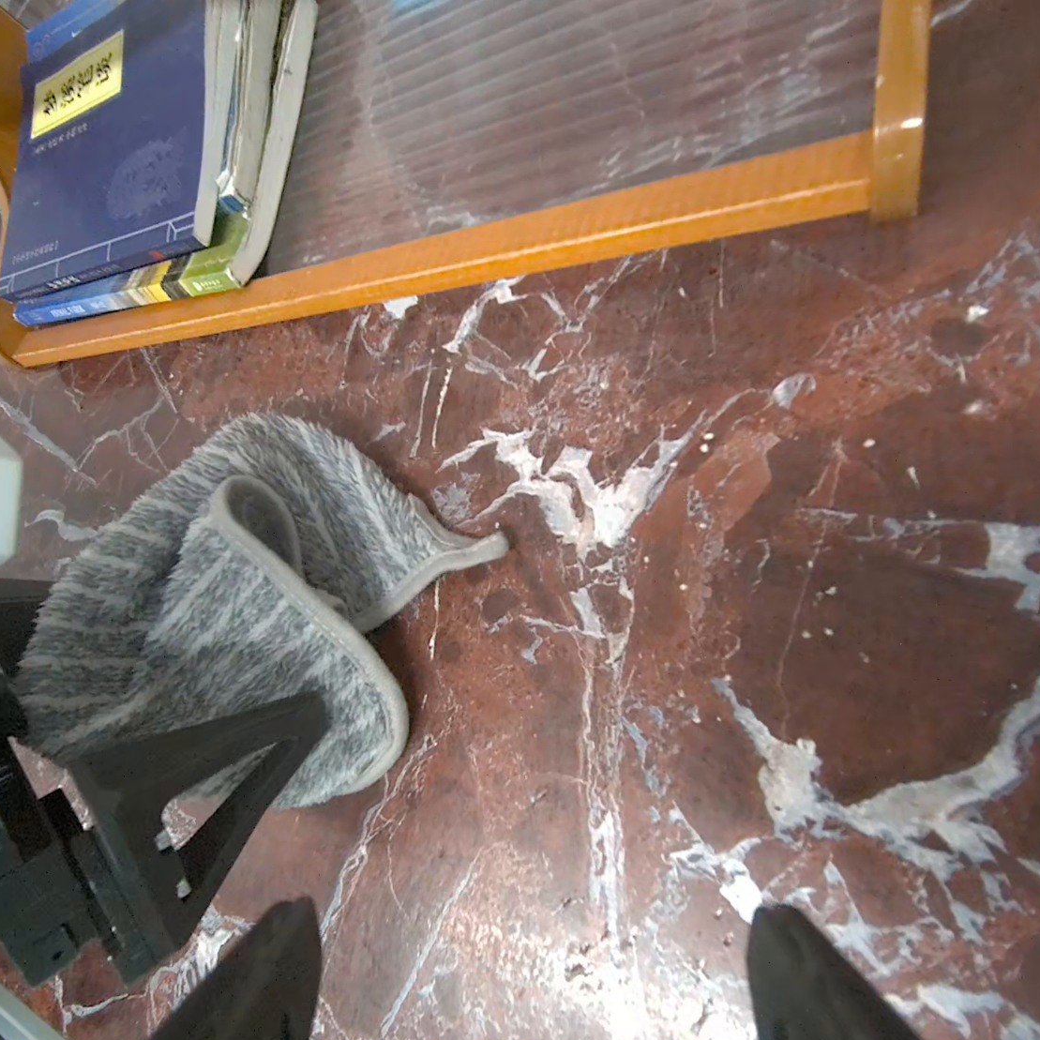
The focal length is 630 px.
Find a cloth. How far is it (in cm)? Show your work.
Location: (233, 545)
Opposite edges: (92, 544), (408, 708)
Span in pixels = sqrt((408 - 92)^2 + (708 - 544)^2) = 356 px
True span ≈ 12.8 cm
Distance = focal length * true span / span in pixels = 630 * 12.8 / 356 = 22.7 cm
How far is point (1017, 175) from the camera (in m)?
0.173
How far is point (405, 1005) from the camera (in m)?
0.219
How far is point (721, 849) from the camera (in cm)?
18.0
